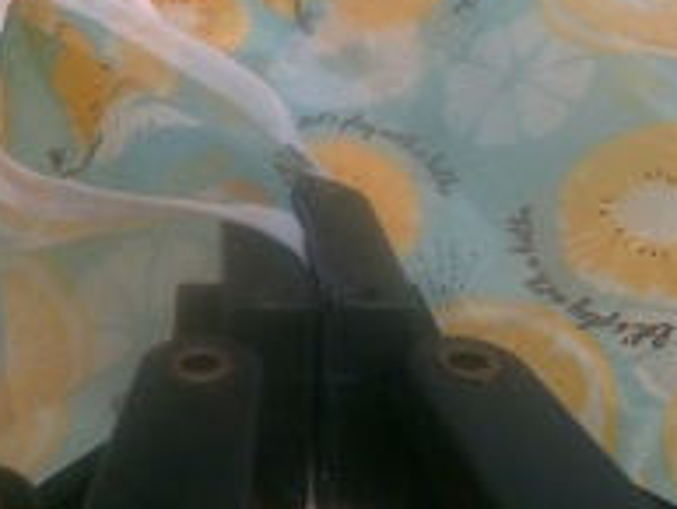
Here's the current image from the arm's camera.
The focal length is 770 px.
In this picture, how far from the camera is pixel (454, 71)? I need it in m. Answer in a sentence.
In camera coordinates, pixel (454, 71) has a depth of 0.223 meters.

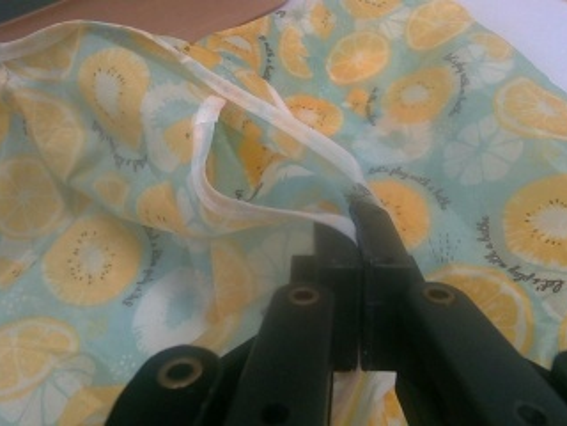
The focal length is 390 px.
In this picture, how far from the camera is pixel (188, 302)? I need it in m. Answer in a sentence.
In camera coordinates, pixel (188, 302) has a depth of 0.186 meters.

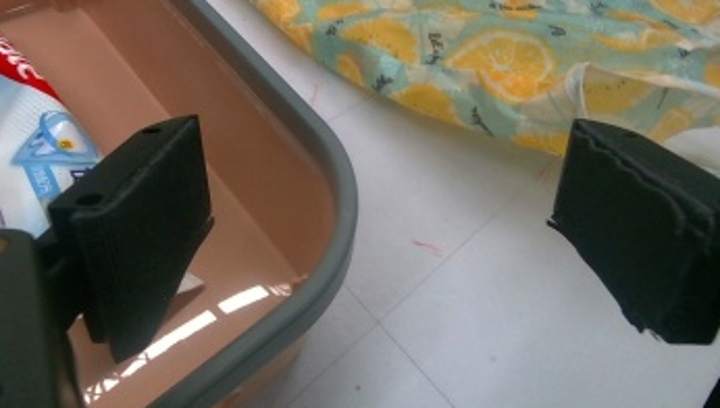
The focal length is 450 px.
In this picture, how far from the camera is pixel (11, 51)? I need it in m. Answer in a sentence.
In camera coordinates, pixel (11, 51) has a depth of 0.191 meters.

